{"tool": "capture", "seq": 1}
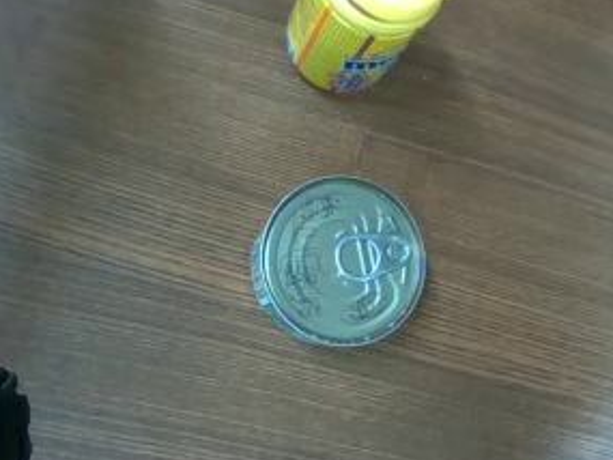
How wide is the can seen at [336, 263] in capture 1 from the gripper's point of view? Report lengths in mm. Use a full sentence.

The can seen at [336, 263] in capture 1 is approximately 78 millimetres in width.

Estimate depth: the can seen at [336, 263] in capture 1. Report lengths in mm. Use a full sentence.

The depth of the can seen at [336, 263] in capture 1 is 306 millimetres.

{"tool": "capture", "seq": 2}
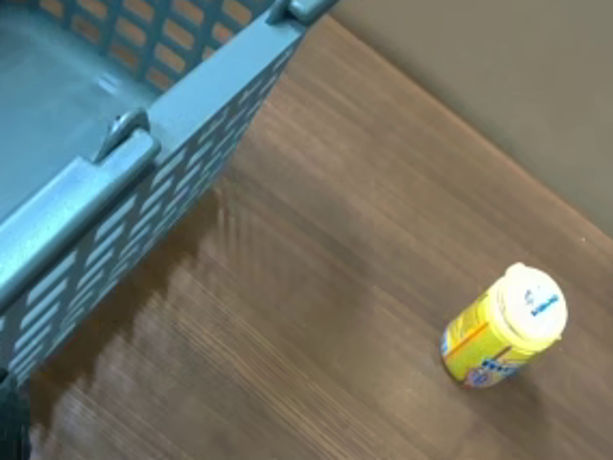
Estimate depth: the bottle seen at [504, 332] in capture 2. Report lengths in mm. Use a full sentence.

The bottle seen at [504, 332] in capture 2 appears at a camera distance of 476 millimetres.

